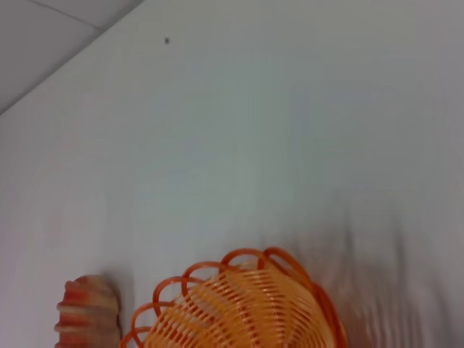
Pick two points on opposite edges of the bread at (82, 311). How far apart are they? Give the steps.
Physical size ~ 4.8 cm
Edges: (59, 311), (119, 311)
Apparent size = 119 - 59 = 60 px
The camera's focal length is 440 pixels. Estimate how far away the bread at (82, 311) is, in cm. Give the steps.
Distance from the camera = focal length * physical size / apparent size = 440 * 4.8 / 60 = 35.2 cm
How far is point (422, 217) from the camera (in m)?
0.206
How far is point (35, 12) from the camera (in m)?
0.437
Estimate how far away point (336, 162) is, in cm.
24.3
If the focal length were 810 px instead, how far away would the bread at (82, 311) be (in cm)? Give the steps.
Distance from the camera = focal length * physical size / apparent size = 810 * 4.8 / 60 = 64.8 cm
